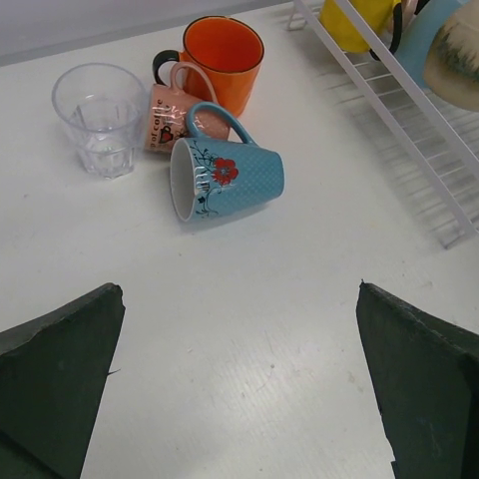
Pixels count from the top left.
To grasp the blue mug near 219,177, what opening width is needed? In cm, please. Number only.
10.3

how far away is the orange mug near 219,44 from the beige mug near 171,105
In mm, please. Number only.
121

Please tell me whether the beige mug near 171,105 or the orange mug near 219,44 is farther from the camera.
orange mug

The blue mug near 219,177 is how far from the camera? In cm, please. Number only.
36.1

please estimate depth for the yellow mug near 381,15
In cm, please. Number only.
46.8

